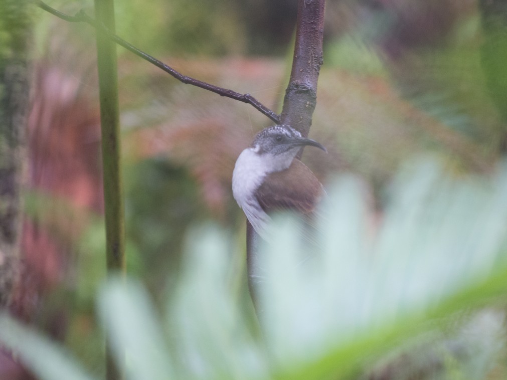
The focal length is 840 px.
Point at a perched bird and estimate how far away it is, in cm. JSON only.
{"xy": [275, 177], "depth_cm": 57.0}
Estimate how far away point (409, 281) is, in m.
0.327
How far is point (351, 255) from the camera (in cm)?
33.2
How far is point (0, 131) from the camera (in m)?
0.816
